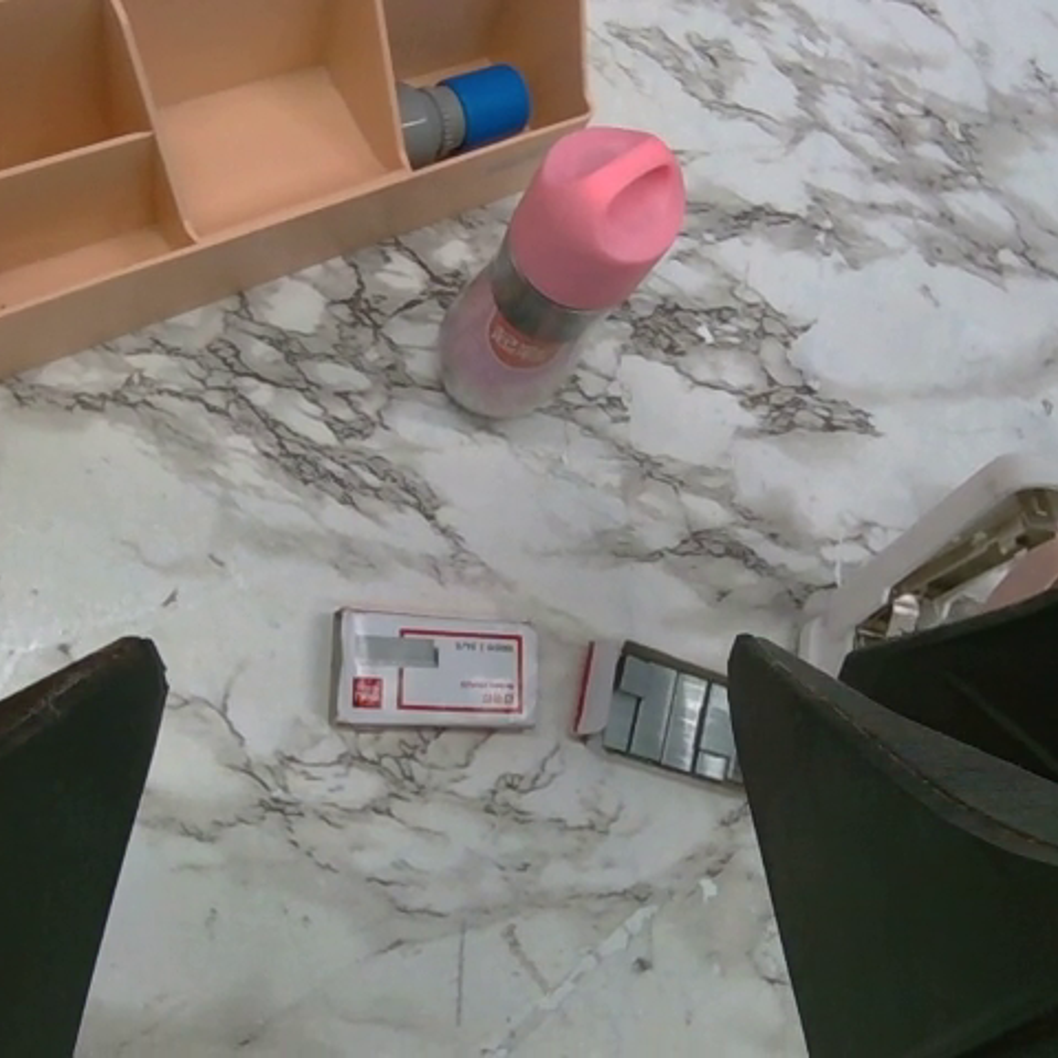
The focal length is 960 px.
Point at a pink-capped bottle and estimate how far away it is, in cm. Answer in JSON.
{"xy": [594, 230], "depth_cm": 24.6}
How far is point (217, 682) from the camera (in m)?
0.31
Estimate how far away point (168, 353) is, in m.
0.34
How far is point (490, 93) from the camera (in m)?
0.37
